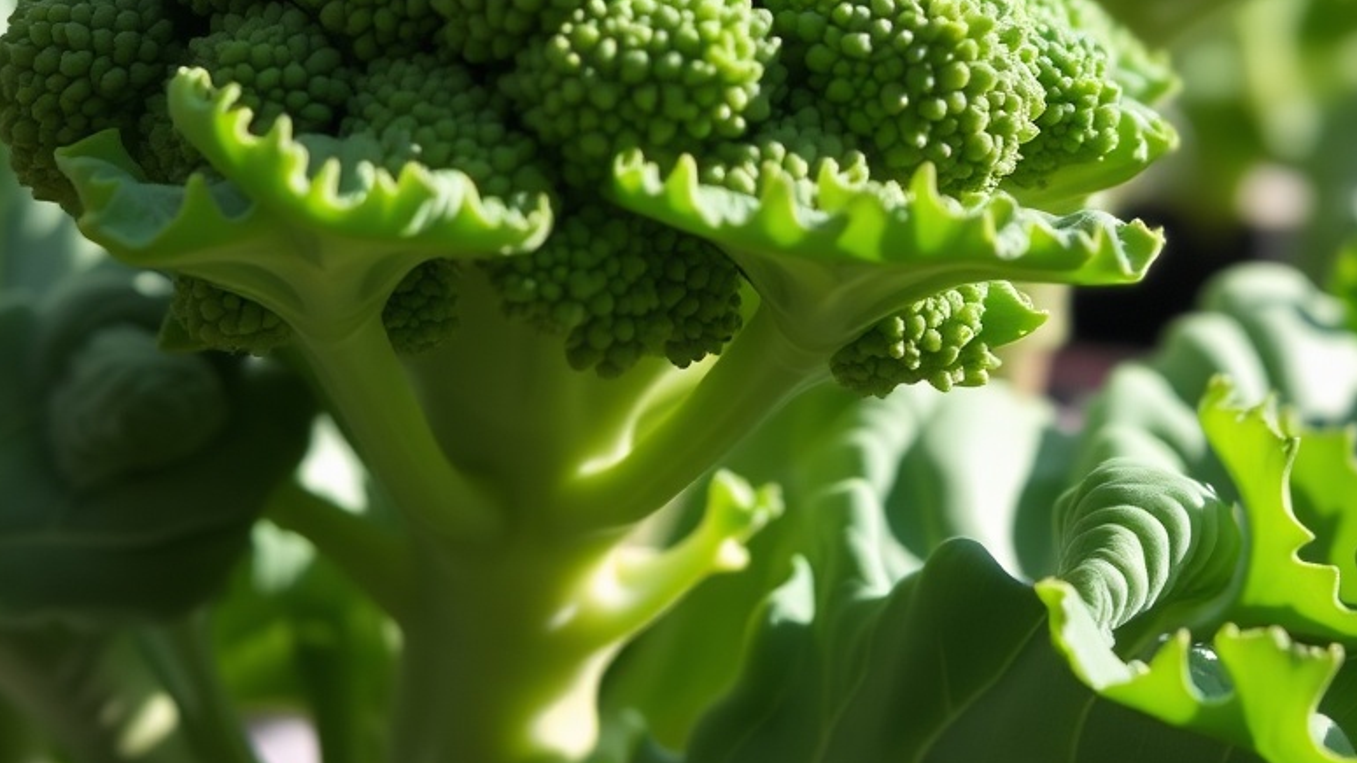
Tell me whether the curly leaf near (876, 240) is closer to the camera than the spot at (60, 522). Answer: yes
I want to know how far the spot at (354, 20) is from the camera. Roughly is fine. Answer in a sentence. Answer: The distance between the lens and the spot at (354, 20) is 36 centimeters.
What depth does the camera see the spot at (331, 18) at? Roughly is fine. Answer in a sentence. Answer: The range from the camera to the spot at (331, 18) is 36 centimeters.
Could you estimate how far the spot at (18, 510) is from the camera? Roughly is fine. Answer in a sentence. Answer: As far as I can tell, the spot at (18, 510) is 41 centimeters from the camera.
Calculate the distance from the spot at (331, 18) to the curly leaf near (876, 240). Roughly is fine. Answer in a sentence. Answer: The estimated distance from the curly leaf near (876, 240) to the spot at (331, 18) is 8 centimeters.
